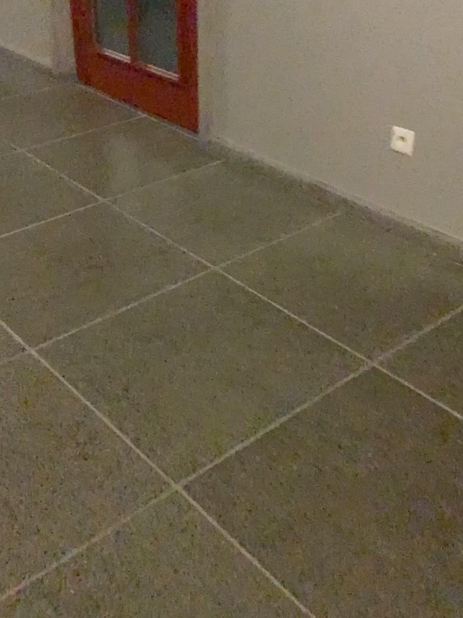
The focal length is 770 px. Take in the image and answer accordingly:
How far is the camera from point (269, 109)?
10.0ft

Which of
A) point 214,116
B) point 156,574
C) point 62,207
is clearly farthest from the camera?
point 214,116

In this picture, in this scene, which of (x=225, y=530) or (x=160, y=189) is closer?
(x=225, y=530)

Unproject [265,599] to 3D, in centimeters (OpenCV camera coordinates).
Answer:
(7, 57, 155)

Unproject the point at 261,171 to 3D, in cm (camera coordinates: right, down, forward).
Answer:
(13, -58, 319)

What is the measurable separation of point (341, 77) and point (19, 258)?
1.31 meters

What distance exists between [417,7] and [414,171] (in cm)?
55

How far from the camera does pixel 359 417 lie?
1993mm

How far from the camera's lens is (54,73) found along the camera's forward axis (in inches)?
167

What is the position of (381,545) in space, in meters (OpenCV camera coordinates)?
(0.32, 0.49, 1.66)

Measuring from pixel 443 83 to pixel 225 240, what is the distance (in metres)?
0.91

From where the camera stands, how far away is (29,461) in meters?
1.85

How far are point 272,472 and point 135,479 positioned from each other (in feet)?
1.05

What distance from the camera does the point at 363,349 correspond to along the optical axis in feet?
7.33

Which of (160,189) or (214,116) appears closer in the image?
(160,189)

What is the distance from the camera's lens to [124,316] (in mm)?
2357

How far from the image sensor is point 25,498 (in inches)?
69.2

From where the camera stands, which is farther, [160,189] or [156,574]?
[160,189]

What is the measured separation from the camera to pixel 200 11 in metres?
3.14

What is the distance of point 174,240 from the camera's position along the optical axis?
2.76m

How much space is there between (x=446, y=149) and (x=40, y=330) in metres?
1.42

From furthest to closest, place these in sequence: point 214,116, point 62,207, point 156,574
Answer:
1. point 214,116
2. point 62,207
3. point 156,574

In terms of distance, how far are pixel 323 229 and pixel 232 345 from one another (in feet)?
2.55
